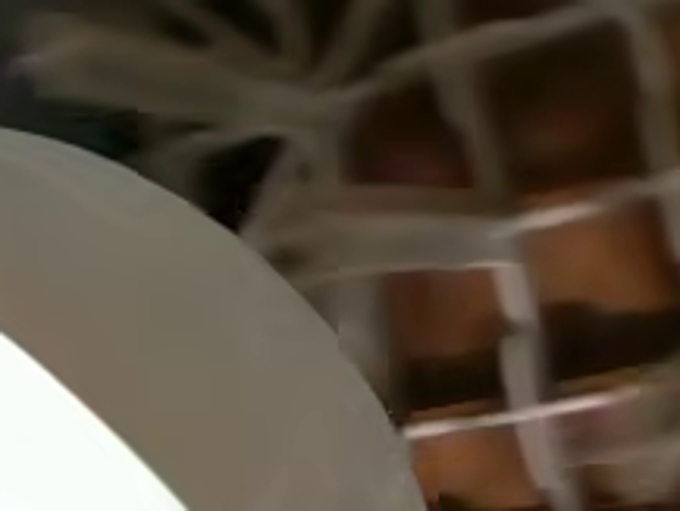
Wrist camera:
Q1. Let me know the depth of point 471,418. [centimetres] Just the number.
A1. 21.9

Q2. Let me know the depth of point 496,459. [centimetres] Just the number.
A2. 21.7

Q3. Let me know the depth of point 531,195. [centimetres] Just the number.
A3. 20.9

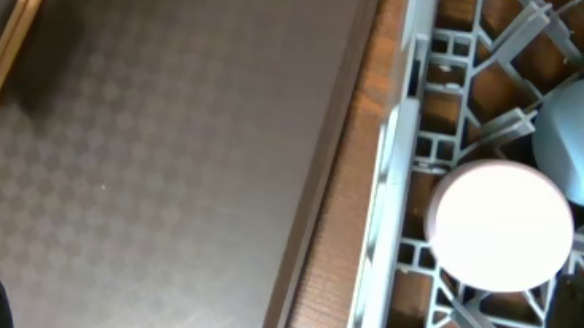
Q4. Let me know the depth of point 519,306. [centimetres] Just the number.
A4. 31.7

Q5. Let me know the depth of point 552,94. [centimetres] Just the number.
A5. 30.1

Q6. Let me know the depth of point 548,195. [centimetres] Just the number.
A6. 22.7

